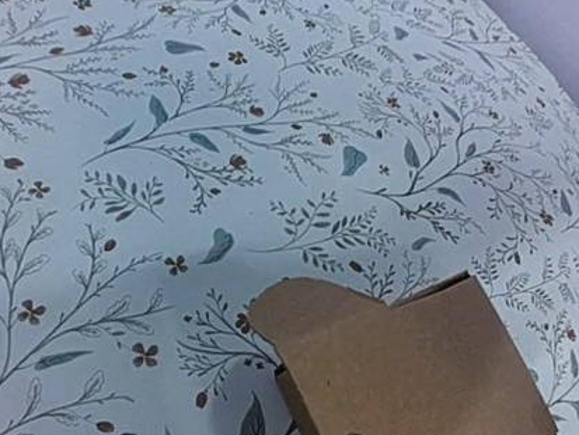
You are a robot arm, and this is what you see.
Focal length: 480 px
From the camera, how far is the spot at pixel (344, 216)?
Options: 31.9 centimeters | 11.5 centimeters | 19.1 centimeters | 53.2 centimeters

31.9 centimeters

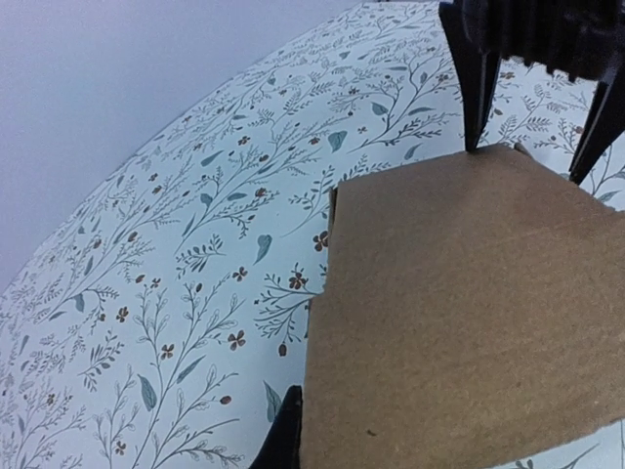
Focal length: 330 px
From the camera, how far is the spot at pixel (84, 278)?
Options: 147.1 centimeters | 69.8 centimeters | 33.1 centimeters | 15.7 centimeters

33.1 centimeters

